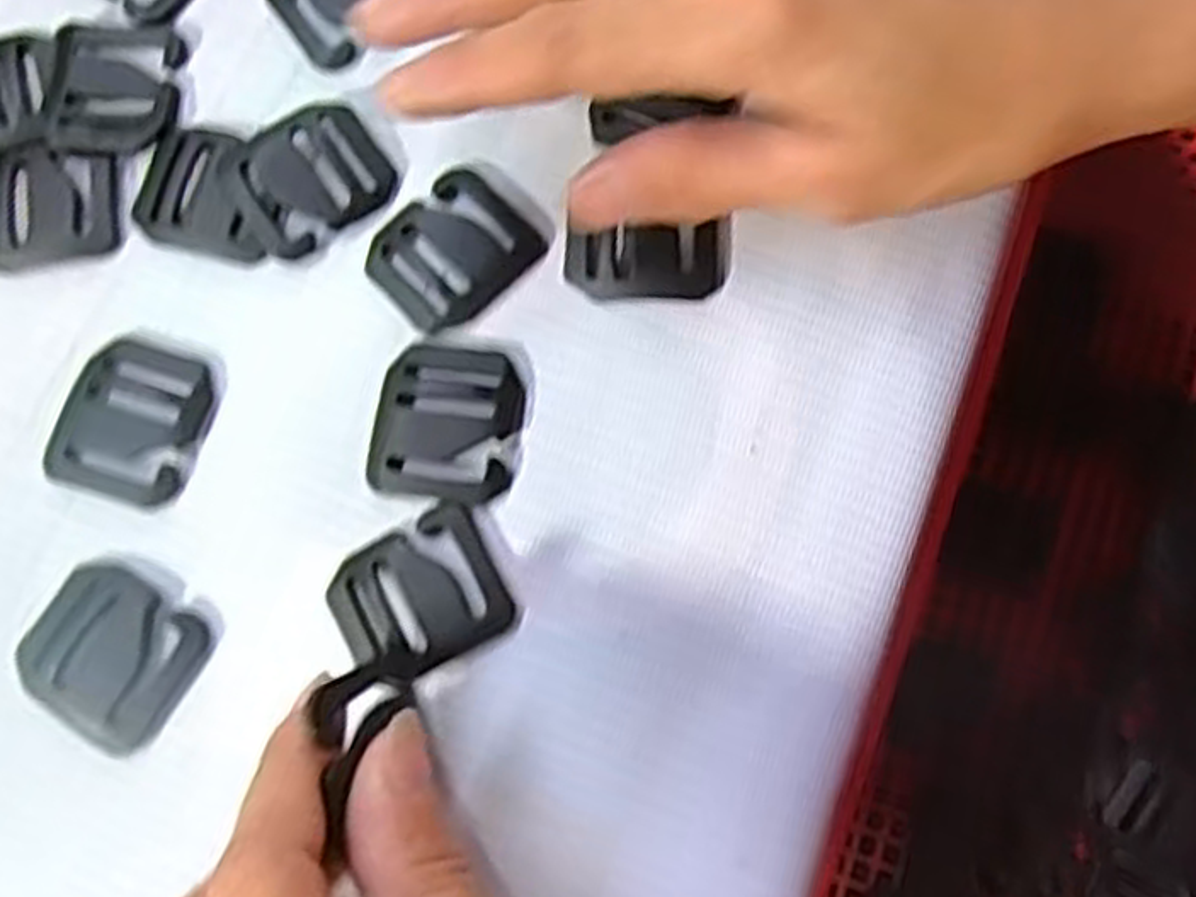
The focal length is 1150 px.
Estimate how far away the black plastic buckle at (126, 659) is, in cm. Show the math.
Edge pixels: (161, 585), (63, 726)
Physical span ≈ 3.6 cm
Span in the image = √((161 - 63)² + (726 - 585)²) = 172 px
Depth = focal length · physical span / span in the image = 1150 · 3.6 / 172 = 24.1 cm
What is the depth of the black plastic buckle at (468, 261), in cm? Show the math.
Edge pixels: (393, 304), (510, 196)
Physical span ≈ 3.7 cm
Span in the image = √((510 - 393)² + (304 - 196)²) = 159 px
Depth = focal length · physical span / span in the image = 1150 · 3.7 / 159 = 26.8 cm
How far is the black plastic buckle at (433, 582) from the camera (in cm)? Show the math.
Edge pixels: (340, 635), (495, 558)
Physical span ≈ 3.7 cm
Span in the image = √((495 - 340)² + (635 - 558)²) = 173 px
Depth = focal length · physical span / span in the image = 1150 · 3.7 / 173 = 24.6 cm
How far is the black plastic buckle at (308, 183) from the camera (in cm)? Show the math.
Edge pixels: (245, 219), (373, 136)
Physical span ≈ 3.6 cm
Span in the image = √((373 - 245)² + (219 - 136)²) = 153 px
Depth = focal length · physical span / span in the image = 1150 · 3.6 / 153 = 27.1 cm
